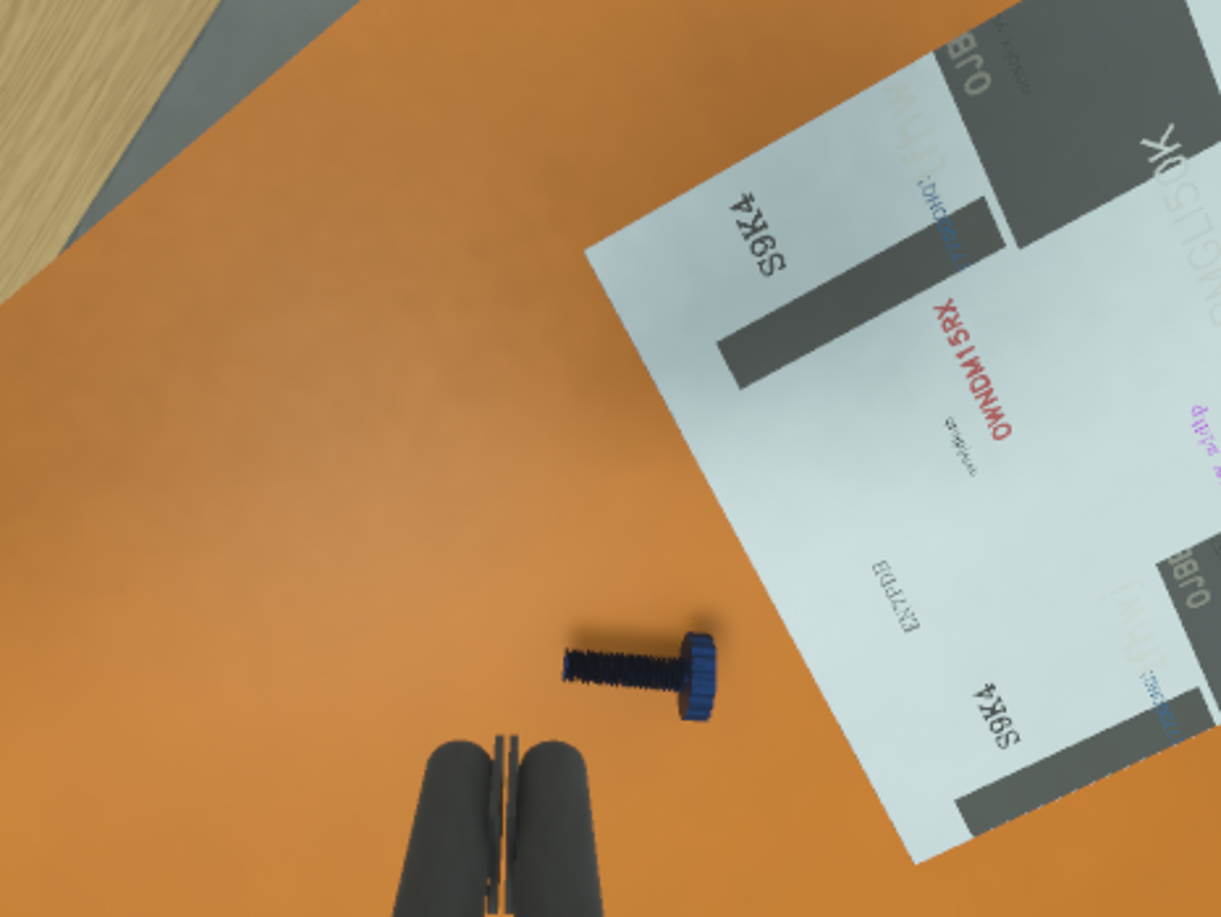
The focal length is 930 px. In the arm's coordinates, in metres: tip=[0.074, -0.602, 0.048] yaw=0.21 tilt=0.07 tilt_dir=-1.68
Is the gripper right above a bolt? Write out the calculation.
Bolt: pixel (656, 672)
Where the gripper would land: (531, 500)
Gap right in the picture ≈ 0.036 m
Gap up in the picture ≈ -0.044 m
Picture right, in the arm's axes = (cos(yaw), sin(yaw)) = (cos(0.21), sin(0.21)) = (0.978, 0.208)
Picture up, in the arm's axes = (-sin(yaw), cos(yaw)) = (-0.208, 0.978)
Move = gap right × picture right + gap up × picture up = 0.036 × (0.978, 0.208) + (-0.044) × (-0.208, 0.978) = (0.044, -0.036) m
Target = tip + move = (0.074, -0.602) + (0.044, -0.036) = (0.118, -0.638) m
Length of the move = √(0.044² + (-0.036)²) = 0.057 m
Lined up (within 0.02 m)? 0.057 ≥ 0.02, so no
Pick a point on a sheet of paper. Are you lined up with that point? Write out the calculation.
Sheet of paper: pixel (1193, 313)
Where the gripper would land: (531, 500)
Gap right in the picture ≈ 0.174 m
Gap up in the picture ≈ 0.054 m
Picture right, in the arm's axes = (cos(yaw), sin(yaw)) = (cos(0.21), sin(0.21)) = (0.978, 0.208)
Picture up, in the arm's axes = (-sin(yaw), cos(yaw)) = (-0.208, 0.978)
Move = gap right × picture right + gap up × picture up = 0.174 × (0.978, 0.208) + 0.054 × (-0.208, 0.978) = (0.159, 0.089) m
Target = tip + move = (0.074, -0.602) + (0.159, 0.089) = (0.233, -0.513) m
Length of the move = √(0.159² + 0.089²) = 0.182 m
Lined up (within 0.02 m)? 0.182 ≥ 0.02, so no
